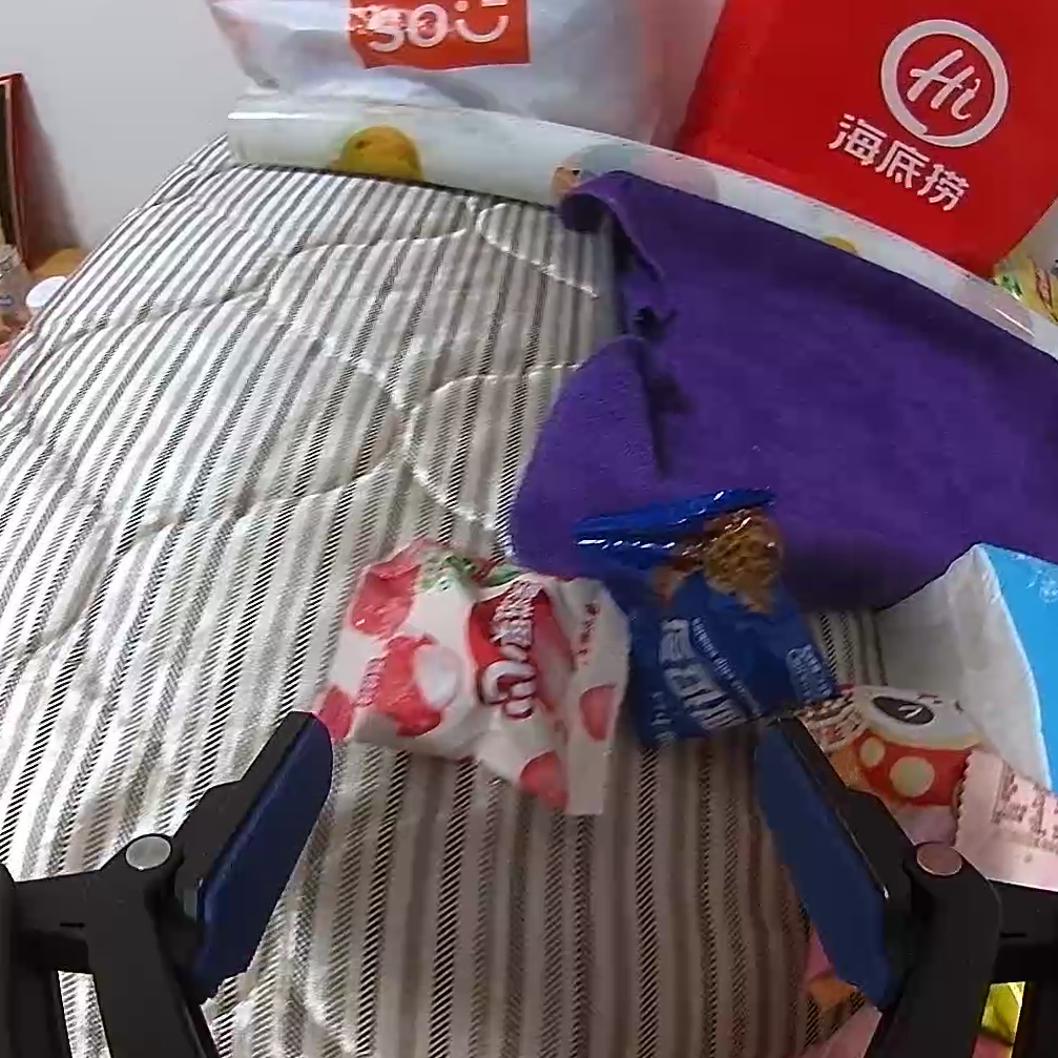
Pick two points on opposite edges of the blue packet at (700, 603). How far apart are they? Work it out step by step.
Physical size ≈ 5.8 cm
Endpoints: (668, 504), (740, 724)
Size in pixels = sqrt((740 - 668)^2 + (724 - 504)^2) = 231 px
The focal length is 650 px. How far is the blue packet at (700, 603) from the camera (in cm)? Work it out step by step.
Distance from the camera = focal length * physical size / size in pixels = 650 * 5.8 / 231 = 16.3 cm
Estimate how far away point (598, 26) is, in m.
0.238
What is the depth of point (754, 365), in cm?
26.6
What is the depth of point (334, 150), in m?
0.266
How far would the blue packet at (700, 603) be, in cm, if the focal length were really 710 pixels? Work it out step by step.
Distance from the camera = focal length * physical size / size in pixels = 710 * 5.8 / 231 = 17.8 cm
